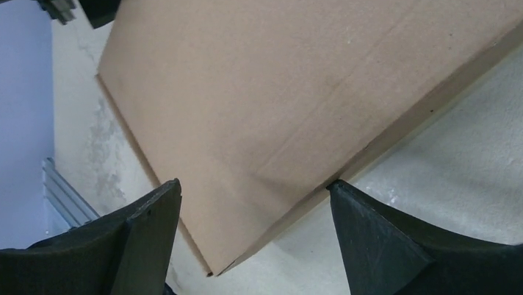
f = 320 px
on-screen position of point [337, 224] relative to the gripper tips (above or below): Below.
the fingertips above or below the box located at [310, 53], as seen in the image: Below.
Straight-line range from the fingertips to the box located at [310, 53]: 6.2 centimetres.
